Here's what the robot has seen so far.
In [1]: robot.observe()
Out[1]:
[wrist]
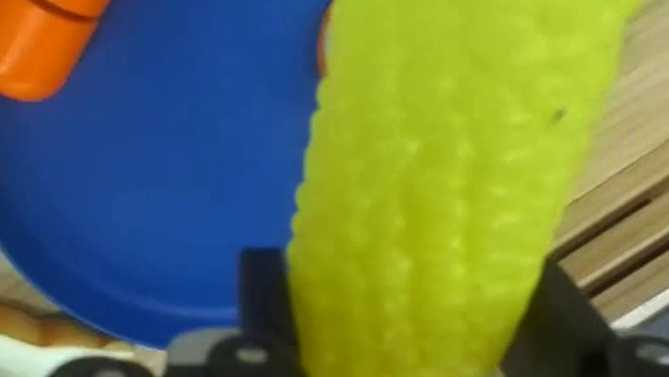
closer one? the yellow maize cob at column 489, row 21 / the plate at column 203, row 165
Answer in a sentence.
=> The yellow maize cob is nearer the lens.
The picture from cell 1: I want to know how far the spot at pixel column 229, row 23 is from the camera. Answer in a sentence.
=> I'd say 34.3 centimeters.
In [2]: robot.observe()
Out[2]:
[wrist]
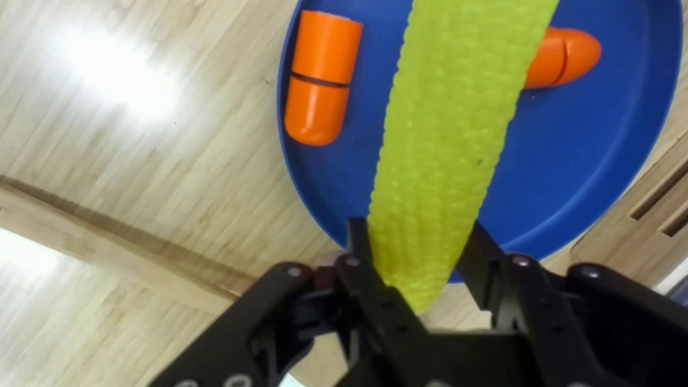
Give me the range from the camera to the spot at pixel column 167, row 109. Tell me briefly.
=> 22.6 centimeters from the camera.
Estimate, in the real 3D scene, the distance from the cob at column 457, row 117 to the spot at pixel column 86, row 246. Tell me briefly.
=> About 22.4 centimeters.
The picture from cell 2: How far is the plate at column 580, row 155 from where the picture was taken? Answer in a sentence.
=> It's about 28.7 centimeters away.
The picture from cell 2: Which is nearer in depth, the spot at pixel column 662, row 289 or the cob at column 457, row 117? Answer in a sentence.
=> The cob at column 457, row 117 is nearer.
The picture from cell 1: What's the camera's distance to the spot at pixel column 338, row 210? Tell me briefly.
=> Somewhere near 14.2 centimeters.
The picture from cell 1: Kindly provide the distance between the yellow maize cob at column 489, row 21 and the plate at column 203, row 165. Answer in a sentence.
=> The distance is about 26.3 centimeters.
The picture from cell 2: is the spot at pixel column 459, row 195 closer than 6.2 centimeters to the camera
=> no
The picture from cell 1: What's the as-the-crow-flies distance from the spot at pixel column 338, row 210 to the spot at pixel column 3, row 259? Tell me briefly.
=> Close to 24.9 centimeters.
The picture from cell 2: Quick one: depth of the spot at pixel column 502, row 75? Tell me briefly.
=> About 11.8 centimeters from the camera.
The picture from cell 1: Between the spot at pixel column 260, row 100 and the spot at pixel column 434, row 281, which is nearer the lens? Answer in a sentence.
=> It looks like the spot at pixel column 434, row 281 is nearer.
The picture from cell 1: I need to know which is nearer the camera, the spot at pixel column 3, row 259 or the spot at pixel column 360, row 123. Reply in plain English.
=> The spot at pixel column 360, row 123, by the look of it.
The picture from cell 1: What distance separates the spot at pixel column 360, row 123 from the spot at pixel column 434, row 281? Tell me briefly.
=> 2.6 centimeters
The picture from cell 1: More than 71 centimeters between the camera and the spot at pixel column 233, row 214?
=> no
